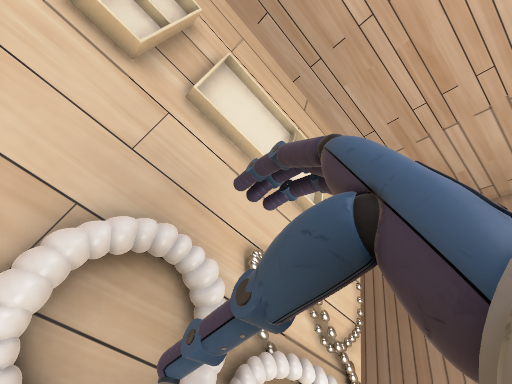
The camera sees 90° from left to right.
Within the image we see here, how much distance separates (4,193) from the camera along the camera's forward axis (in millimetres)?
215

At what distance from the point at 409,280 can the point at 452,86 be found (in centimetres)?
112.8

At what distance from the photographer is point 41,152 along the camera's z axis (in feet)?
0.80

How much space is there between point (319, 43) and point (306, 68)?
0.10 metres

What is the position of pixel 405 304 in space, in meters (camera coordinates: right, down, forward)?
(0.040, 0.030, 0.069)

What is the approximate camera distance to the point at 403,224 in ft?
0.23

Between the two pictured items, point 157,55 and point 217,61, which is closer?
point 157,55

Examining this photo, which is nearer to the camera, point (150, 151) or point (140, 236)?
point (140, 236)

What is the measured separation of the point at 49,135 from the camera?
25.4cm

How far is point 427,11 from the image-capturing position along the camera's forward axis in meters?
0.78

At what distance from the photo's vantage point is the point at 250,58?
0.60 m

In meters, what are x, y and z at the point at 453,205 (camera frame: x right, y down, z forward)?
(0.051, 0.004, 0.067)

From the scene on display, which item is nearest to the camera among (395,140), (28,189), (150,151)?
(28,189)

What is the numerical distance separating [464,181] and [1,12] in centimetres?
148.2

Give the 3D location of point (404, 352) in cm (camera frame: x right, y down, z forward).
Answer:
(59.4, 64.2, 102.9)

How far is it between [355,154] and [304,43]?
0.99m

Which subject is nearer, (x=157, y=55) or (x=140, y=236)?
(x=140, y=236)

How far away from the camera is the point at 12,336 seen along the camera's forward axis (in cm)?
17.0

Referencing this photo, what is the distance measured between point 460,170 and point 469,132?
0.19m

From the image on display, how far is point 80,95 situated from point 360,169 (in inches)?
12.71

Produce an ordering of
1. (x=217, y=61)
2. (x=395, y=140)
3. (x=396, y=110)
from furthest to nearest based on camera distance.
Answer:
(x=395, y=140) → (x=396, y=110) → (x=217, y=61)

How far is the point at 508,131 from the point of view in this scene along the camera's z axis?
0.95m

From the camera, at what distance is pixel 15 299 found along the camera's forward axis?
0.17 meters
